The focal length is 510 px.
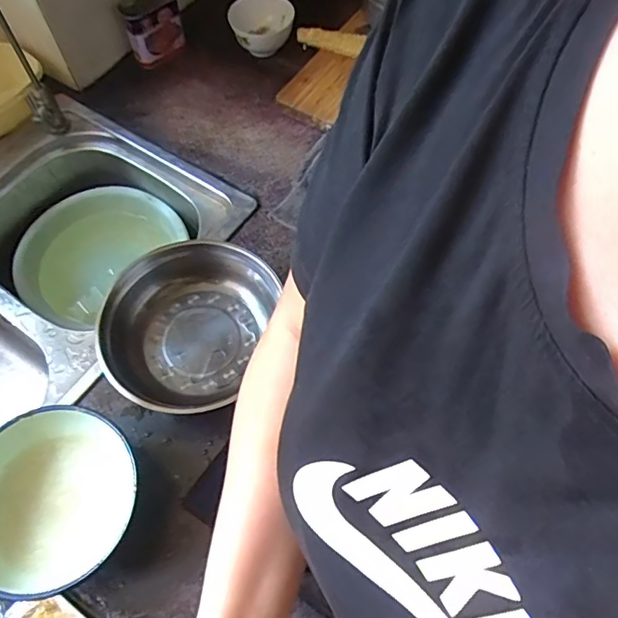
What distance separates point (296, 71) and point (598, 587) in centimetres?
87.3

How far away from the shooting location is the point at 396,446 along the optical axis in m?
0.22

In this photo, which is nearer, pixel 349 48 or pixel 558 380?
pixel 558 380

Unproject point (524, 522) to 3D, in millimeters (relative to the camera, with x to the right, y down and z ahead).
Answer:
(75, 75, 177)

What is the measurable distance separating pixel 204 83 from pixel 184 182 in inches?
8.74

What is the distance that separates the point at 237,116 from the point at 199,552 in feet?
2.15

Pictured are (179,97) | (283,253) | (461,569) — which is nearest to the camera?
(461,569)

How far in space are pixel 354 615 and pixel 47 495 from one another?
1.463 ft

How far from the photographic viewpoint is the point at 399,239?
0.689 ft

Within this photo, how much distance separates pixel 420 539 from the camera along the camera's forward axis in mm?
213

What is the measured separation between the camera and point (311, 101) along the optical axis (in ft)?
2.72

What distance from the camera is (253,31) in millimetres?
910

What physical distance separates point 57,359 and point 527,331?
0.62 m

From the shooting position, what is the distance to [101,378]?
24.20 inches

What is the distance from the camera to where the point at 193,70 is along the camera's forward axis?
0.89 meters

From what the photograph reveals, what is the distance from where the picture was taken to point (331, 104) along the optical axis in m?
0.82

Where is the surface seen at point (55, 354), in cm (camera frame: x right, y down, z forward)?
(-33.1, 6.0, 64.9)

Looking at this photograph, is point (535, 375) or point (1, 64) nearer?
point (535, 375)

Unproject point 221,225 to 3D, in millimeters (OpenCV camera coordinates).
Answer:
(-127, -120, 737)

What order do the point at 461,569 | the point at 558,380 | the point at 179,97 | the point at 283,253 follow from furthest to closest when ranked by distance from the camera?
the point at 179,97 > the point at 283,253 > the point at 461,569 > the point at 558,380

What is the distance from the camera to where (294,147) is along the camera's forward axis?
0.81 meters

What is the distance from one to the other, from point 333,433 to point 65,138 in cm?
79.3
